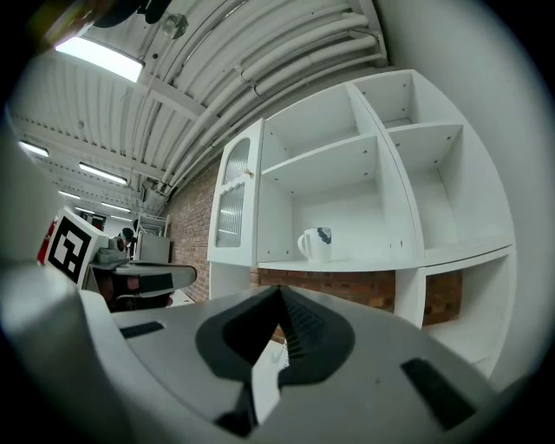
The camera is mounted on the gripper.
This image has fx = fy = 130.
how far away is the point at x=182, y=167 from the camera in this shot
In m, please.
1.67 m
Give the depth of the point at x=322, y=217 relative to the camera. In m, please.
0.55 m
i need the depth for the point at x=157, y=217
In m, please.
2.26 m
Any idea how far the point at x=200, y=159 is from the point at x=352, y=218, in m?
1.98 m
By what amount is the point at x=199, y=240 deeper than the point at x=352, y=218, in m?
0.86 m
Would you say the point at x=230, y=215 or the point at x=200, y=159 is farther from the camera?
The point at x=200, y=159
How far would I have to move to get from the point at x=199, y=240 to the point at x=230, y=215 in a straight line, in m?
1.11 m
